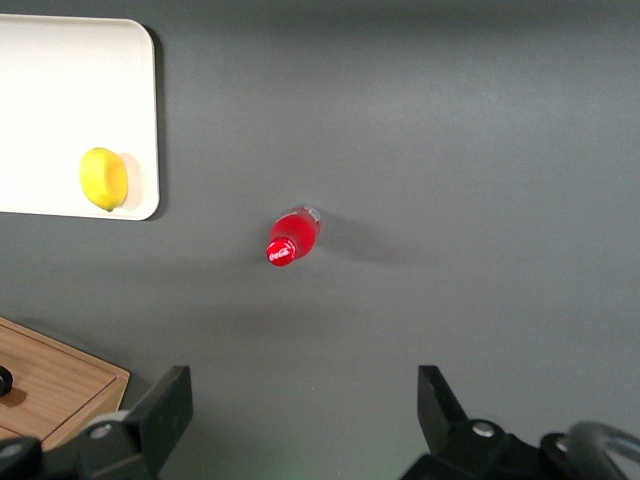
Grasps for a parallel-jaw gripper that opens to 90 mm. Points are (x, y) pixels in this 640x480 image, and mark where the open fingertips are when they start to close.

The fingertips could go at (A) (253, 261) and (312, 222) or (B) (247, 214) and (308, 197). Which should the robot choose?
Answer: A

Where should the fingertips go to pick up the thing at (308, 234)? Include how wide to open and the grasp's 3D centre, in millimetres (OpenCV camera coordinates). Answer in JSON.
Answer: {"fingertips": [[267, 221], [307, 266]], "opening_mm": 61, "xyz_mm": [-38, 3, 394]}

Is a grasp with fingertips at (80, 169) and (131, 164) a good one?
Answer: Yes

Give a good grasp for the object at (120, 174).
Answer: [[101, 145], [101, 210]]

